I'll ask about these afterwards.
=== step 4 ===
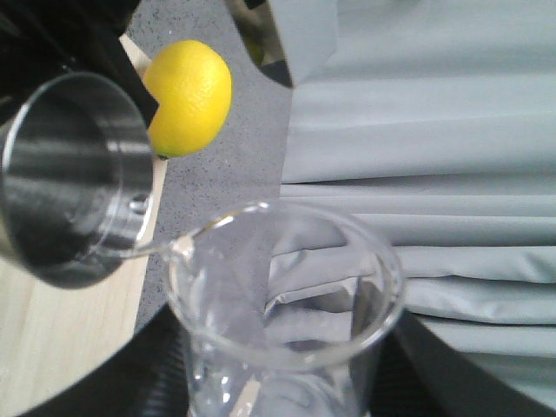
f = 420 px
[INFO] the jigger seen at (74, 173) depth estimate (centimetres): 11
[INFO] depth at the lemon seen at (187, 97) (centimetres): 28
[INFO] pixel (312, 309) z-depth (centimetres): 15
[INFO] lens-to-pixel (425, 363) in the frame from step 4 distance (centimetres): 8
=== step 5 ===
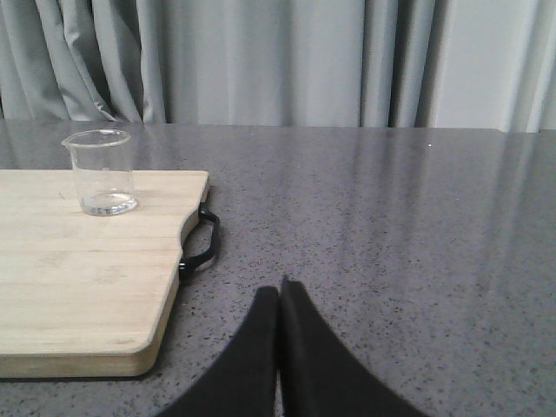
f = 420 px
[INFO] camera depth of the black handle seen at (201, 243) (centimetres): 35
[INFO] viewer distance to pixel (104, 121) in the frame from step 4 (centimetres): 11
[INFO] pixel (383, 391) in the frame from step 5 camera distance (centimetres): 7
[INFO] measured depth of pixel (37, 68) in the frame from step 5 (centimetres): 73
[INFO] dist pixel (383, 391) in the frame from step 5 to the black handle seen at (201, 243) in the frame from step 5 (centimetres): 29
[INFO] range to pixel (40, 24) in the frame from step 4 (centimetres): 13
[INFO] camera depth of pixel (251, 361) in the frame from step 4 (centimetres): 8
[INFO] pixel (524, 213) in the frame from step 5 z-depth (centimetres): 41
